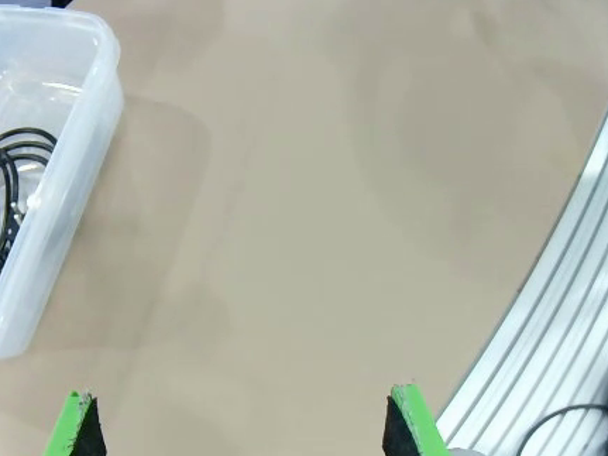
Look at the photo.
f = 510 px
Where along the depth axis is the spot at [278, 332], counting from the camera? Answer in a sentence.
The spot at [278, 332] is at a depth of 0.449 meters.
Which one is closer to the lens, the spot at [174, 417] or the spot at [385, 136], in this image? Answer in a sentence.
Checking the spot at [174, 417] against the spot at [385, 136], the one with less depth is the spot at [174, 417].
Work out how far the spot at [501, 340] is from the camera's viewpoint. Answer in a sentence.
The distance between the lens and the spot at [501, 340] is 0.601 meters.
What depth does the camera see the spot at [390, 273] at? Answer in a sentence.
The camera is separated from the spot at [390, 273] by 0.469 meters.
